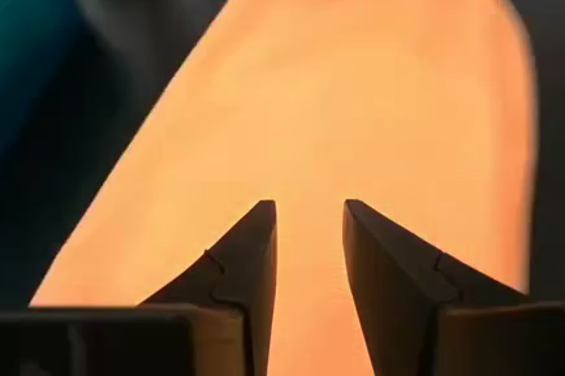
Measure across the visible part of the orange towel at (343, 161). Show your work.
Actual span ≈ 22.7 cm
Edge pixels: (96, 197), (533, 134)
Span in the image = √((533 − 96)² + (197 − 134)²) = 442 px
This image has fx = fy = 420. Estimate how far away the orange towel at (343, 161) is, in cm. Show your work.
Distance from the camera = focal length × actual span / span in the image = 420 × 22.7 / 442 = 21.6 cm
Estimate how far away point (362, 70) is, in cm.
24.9
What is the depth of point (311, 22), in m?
0.289
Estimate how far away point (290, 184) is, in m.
0.209
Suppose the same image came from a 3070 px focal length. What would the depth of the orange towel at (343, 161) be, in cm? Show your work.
Distance from the camera = focal length × actual span / span in the image = 3070 × 22.7 / 442 = 157.7 cm
